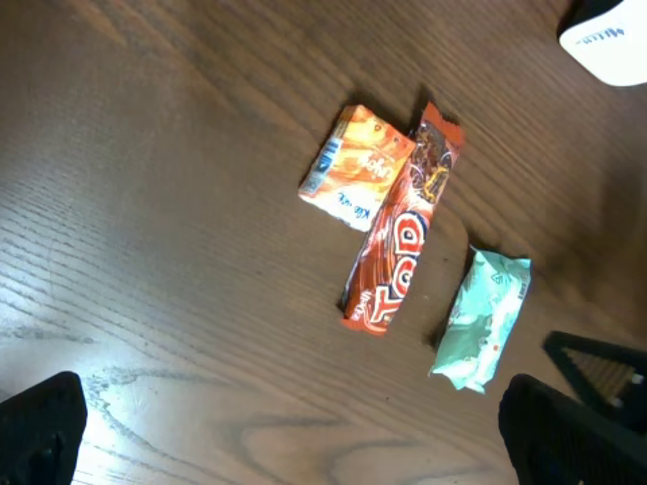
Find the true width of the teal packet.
6 centimeters

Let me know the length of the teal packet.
13 centimeters

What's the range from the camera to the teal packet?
37 centimeters

